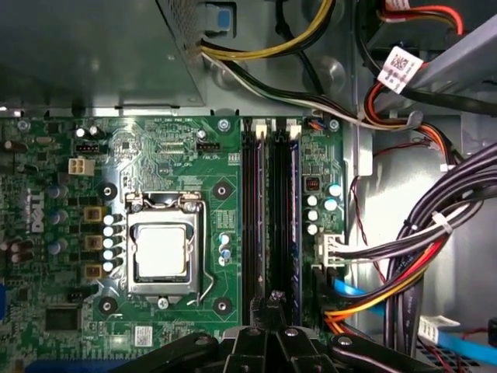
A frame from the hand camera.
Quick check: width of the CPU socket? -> 4.9 centimetres
